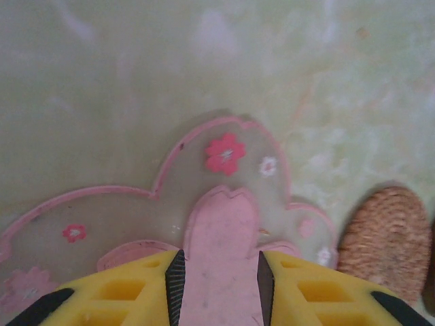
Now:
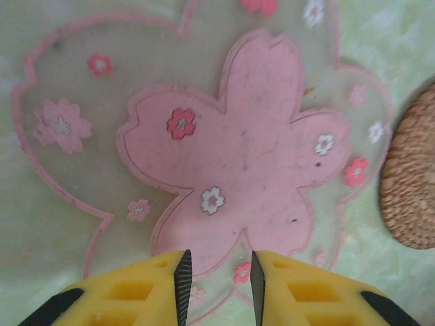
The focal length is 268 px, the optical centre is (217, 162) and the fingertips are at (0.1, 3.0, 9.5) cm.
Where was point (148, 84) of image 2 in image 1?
[118, 244]
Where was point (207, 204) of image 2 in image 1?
out of view
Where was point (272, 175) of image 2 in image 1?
[230, 307]
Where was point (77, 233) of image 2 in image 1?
out of view
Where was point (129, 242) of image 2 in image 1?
out of view
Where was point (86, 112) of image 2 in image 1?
[55, 276]
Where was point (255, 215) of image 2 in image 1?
out of view
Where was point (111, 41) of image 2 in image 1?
[86, 212]
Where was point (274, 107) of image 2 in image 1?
[233, 248]
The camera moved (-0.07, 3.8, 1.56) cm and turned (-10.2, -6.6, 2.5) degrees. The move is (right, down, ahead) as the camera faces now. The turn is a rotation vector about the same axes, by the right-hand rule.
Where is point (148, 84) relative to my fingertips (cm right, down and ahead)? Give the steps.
Match in image 1: (118, 244)
Lens distortion: small
Without the rotation = (118, 244) rotated by (10.2, 6.6, -2.5) degrees = (157, 195)
Shift in y = 195 - 84 = 111 px
Pixels from centre = 195 - 162 = 33 px
Depth = (focal length * move down - pixels from centre * move ahead) / shift = (268 * 3.8 - 33 * 1.56) / 111 = (1018.4 - 51.48) / 111 = 966.92 / 111 = 8.7 cm
Right of the camera = (x - centre x) * depth / focal length = (148 - 217) * 8.7 / 268 = -2.2 cm
Down from the camera = (y - centre y) * depth / focal length = (84 - 162) * 8.7 / 268 = -2.5 cm
From the fingertips = (right, down, depth) - fingertips = (-2.2, -2.5, 8.7) - (0.1, 3.0, 9.5) = (-2.3, -5.5, -0.8) cm
If I closed now, would that point be between the fingertips? no
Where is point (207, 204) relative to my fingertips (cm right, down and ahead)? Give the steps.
Match in image 1: out of view, so can't triangulate
Depth by eye: about 10.5 cm
Right of the camera = (x - centre x) * depth / focal length = (207 - 217) * 10.5 / 268 = -0.4 cm
Down from the camera = (y - centre y) * depth / focal length = (204 - 162) * 10.5 / 268 = 1.6 cm
From the fingertips = (right, down, depth) - fingertips = (-0.4, 1.6, 10.5) - (0.1, 3.0, 9.5) = (-0.5, -1.4, 1.0) cm
If I closed now, would that point be between the fingertips? maybe
